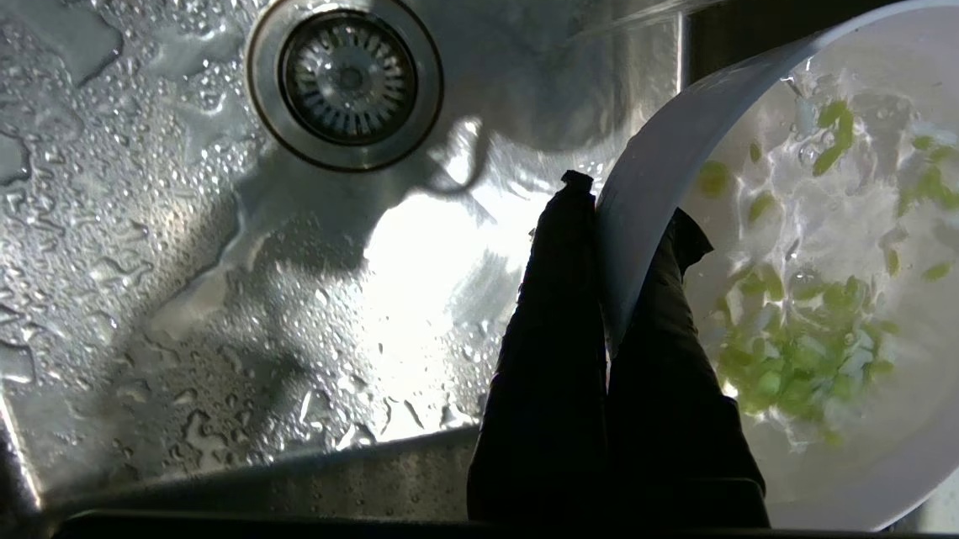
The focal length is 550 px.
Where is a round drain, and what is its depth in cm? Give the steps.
Pixel: (341, 54)
Edge pixels: (248, 76), (441, 76)
Size in pixels = 441 - 248 = 193 px
Real size ≈ 11.7 cm
Depth = focal length * real size / size in pixels = 550 * 11.7 / 193 = 33.3 cm
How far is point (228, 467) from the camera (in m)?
0.392
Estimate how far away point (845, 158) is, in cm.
14.8
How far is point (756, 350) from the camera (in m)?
0.156
